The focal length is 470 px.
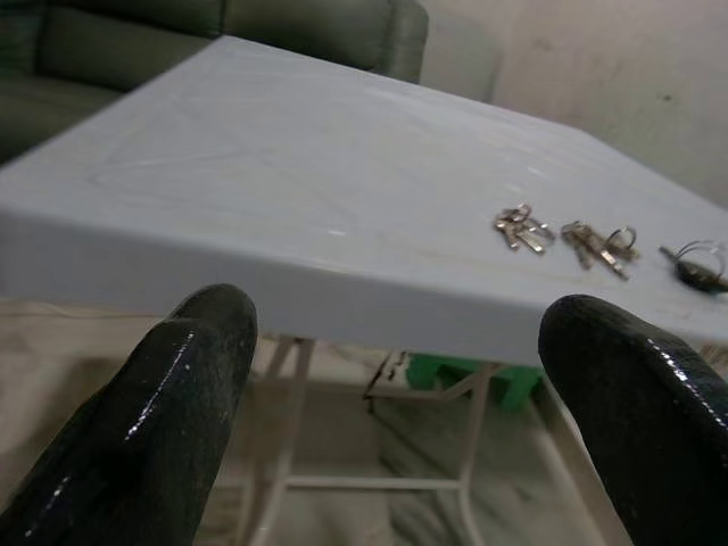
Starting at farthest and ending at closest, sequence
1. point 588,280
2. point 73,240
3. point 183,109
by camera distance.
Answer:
1. point 183,109
2. point 588,280
3. point 73,240

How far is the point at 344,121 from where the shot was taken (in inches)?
19.47

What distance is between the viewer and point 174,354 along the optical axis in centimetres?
6.8

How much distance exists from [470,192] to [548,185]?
144 mm

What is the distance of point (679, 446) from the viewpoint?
6.4 cm

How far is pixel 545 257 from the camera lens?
31.3cm

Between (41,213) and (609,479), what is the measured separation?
0.706 feet

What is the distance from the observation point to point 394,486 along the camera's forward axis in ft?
3.01

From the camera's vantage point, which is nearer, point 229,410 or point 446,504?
point 229,410

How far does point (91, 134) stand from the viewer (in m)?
0.27

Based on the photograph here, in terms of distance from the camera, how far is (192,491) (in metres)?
0.07

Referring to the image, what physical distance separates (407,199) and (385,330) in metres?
0.13

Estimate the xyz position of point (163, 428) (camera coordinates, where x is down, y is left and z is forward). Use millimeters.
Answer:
(20, 27, 60)

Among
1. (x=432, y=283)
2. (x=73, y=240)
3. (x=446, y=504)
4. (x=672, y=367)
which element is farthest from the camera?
(x=446, y=504)

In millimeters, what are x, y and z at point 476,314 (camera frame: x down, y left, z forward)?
(21, -57, 250)

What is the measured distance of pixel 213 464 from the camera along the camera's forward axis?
3.10 inches

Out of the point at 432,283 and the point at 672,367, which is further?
the point at 432,283

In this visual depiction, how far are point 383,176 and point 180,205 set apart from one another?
0.580 ft

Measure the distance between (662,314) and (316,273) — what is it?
0.718 feet

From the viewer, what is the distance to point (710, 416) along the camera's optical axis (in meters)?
0.06

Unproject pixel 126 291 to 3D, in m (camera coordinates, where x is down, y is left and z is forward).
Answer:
(0.007, 0.107, 0.203)

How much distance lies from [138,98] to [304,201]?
0.20 meters

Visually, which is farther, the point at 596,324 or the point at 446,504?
the point at 446,504
